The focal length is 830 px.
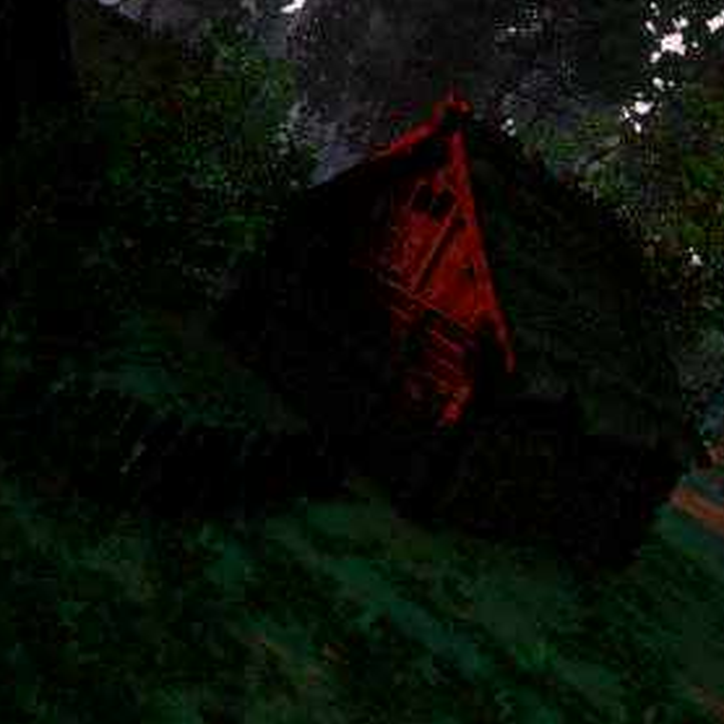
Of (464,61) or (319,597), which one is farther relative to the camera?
(464,61)

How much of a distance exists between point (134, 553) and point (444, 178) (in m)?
12.5

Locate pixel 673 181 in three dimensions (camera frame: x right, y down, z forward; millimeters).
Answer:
(7969, -5022, 23596)

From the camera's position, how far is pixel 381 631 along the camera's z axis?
11216 millimetres

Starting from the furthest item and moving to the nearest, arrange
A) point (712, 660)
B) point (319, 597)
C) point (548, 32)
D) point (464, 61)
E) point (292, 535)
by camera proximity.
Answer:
point (464, 61), point (548, 32), point (712, 660), point (292, 535), point (319, 597)

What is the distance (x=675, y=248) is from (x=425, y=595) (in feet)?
37.9

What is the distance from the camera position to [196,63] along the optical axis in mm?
34884

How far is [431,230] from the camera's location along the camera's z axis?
1941 centimetres

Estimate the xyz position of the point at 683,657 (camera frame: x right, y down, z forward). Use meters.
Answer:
(5.90, 5.34, 19.50)

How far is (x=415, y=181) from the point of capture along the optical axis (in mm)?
21293

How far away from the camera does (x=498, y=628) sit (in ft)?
48.5

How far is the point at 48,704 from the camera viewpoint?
20.3ft

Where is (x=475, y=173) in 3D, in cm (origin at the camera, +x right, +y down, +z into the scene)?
(238, -420, 1846)

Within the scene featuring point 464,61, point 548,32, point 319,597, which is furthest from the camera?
point 464,61

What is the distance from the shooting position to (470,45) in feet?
218

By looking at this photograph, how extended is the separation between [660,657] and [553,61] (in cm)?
6020

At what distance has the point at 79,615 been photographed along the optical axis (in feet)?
23.1

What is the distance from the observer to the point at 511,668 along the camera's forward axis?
44.2 ft

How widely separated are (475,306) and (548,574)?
5618 mm

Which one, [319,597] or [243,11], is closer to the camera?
[319,597]

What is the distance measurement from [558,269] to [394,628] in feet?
34.2

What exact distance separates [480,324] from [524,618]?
5134mm

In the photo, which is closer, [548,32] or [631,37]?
[548,32]
